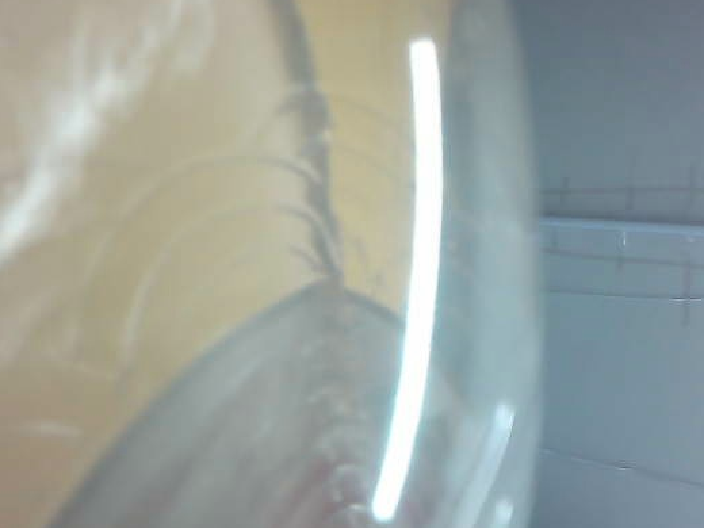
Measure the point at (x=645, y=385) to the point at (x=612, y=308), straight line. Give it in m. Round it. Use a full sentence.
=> The distance separating the point at (x=645, y=385) and the point at (x=612, y=308) is roughly 0.2m.
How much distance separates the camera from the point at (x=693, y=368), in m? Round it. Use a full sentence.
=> In camera coordinates, the point at (x=693, y=368) has a depth of 1.6m.
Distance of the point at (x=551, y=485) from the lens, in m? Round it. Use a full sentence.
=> The range from the camera to the point at (x=551, y=485) is 1.7m.
